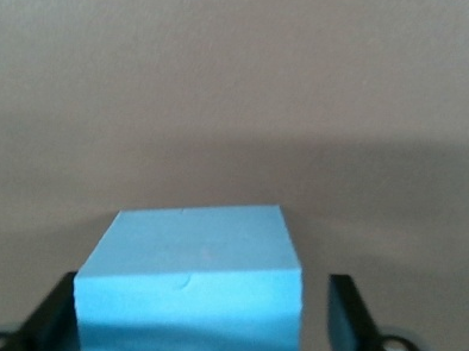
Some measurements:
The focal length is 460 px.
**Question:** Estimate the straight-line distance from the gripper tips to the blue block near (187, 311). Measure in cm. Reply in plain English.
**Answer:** The distance from the fingertips to the blue block near (187, 311) is 4.3 centimetres.

